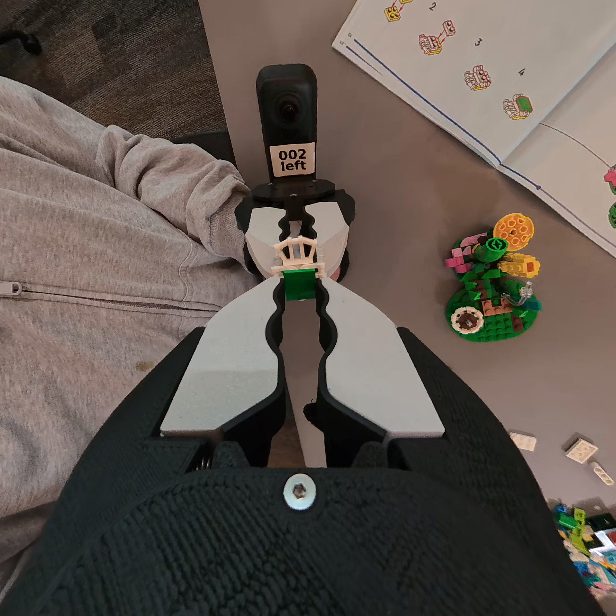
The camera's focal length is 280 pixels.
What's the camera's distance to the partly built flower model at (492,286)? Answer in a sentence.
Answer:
From the viewpoint of this photo, the partly built flower model at (492,286) is 26.8 centimeters away.
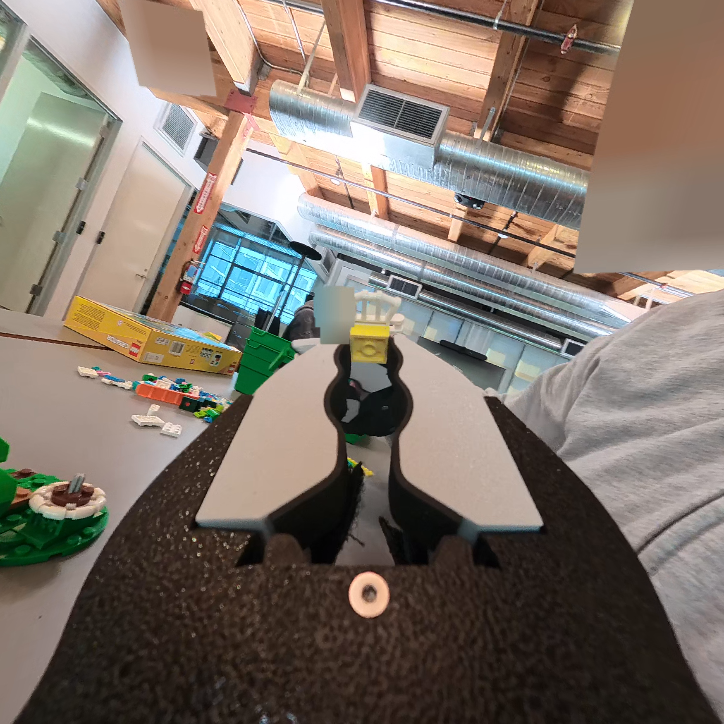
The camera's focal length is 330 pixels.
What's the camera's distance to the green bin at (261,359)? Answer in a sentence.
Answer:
From the viewpoint of this photo, the green bin at (261,359) is 64.0 centimeters away.
